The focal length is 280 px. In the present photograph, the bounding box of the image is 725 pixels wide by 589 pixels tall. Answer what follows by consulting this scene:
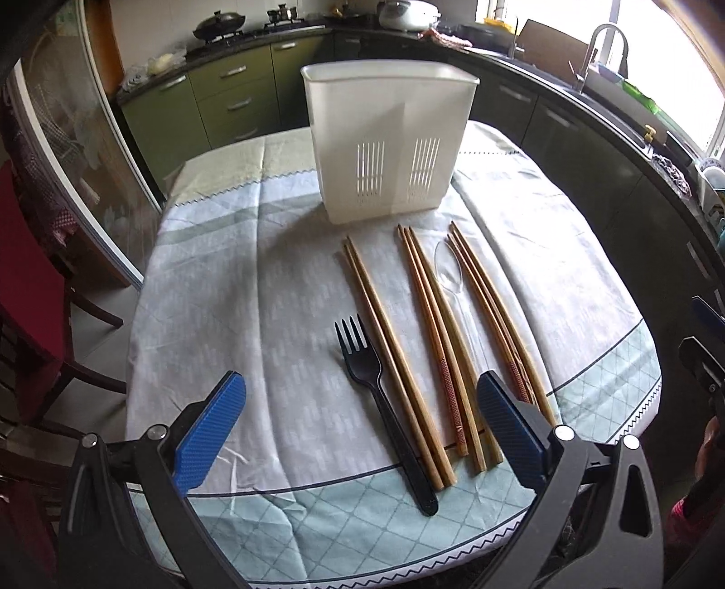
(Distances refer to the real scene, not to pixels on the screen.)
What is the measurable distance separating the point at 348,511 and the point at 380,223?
271mm

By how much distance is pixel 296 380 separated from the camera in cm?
20.9

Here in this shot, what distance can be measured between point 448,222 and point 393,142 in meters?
0.119

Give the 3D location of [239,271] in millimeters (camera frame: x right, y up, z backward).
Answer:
(-121, 26, -261)

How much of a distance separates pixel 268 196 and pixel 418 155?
187mm

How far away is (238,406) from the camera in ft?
0.334

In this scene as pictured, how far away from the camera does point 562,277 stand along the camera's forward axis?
26.1cm

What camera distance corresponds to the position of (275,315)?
237mm

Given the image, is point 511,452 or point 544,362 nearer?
point 511,452

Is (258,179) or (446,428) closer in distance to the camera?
(446,428)

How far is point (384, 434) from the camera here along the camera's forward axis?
0.189m

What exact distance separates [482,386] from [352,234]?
21.3cm

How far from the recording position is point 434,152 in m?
0.230

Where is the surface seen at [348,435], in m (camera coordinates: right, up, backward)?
(-0.009, -0.102, -0.189)

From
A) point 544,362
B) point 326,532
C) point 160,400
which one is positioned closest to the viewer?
point 326,532

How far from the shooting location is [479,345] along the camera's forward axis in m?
0.222

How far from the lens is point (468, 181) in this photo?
0.334 m
